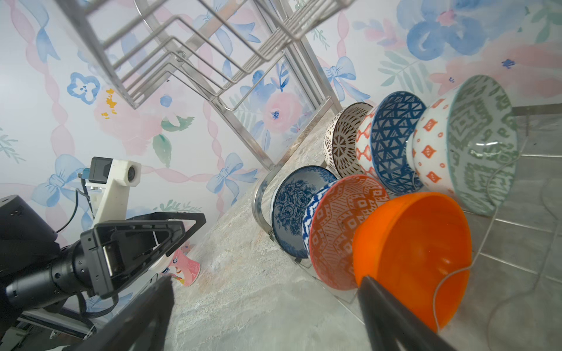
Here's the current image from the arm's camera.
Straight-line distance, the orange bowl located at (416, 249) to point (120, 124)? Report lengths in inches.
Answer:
24.7 inches.
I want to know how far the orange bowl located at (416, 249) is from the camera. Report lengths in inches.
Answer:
7.1 inches.
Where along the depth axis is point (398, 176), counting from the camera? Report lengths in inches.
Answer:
10.7 inches.
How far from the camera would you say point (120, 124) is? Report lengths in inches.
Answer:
19.7 inches.
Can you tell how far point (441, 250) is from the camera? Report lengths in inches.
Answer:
7.1 inches.
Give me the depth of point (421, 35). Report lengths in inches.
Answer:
12.7 inches.
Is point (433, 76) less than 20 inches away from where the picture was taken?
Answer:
Yes.
